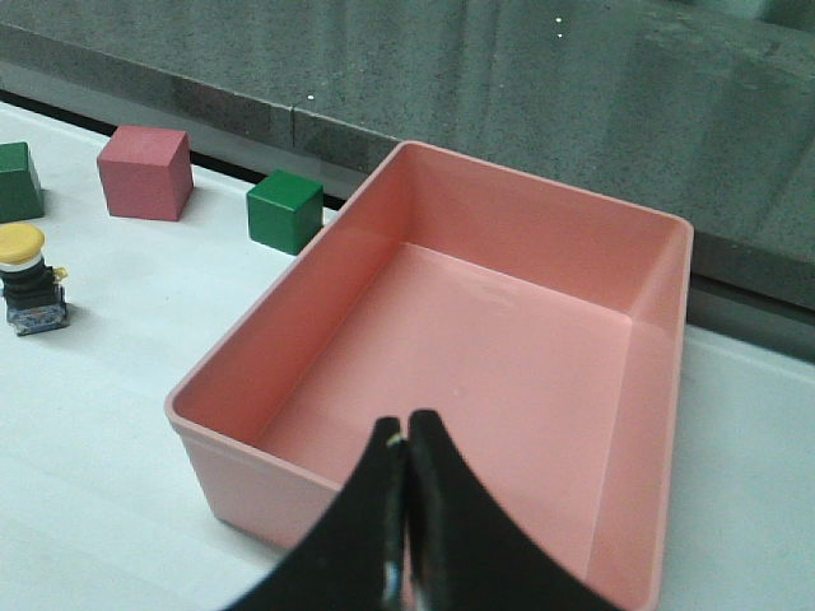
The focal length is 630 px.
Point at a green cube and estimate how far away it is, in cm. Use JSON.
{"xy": [284, 206], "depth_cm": 52.6}
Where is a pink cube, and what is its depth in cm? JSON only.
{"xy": [145, 172], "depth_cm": 53.9}
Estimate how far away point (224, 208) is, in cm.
59.6
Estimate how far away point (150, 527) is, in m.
0.359
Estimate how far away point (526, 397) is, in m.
0.456
